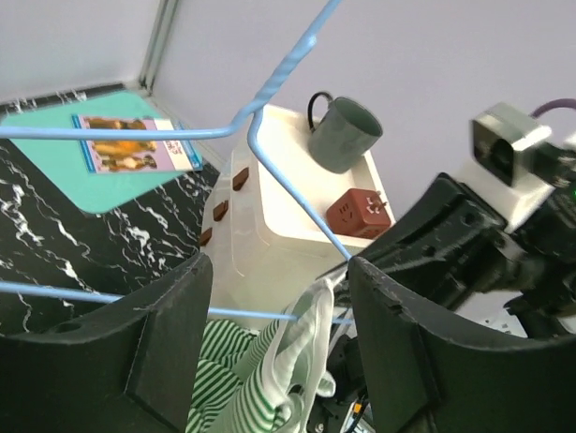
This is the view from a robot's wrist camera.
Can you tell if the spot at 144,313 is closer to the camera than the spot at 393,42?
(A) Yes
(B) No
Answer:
A
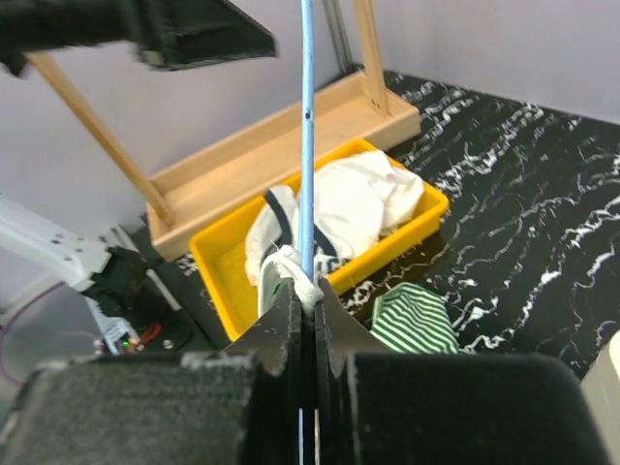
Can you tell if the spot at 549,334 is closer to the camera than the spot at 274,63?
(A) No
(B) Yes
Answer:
B
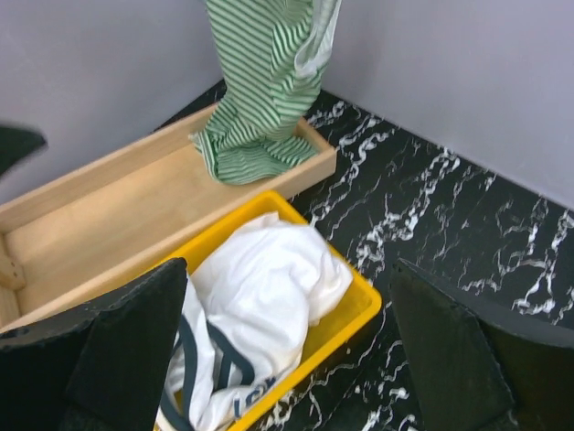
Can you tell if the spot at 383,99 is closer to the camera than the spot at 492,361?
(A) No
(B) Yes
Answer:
A
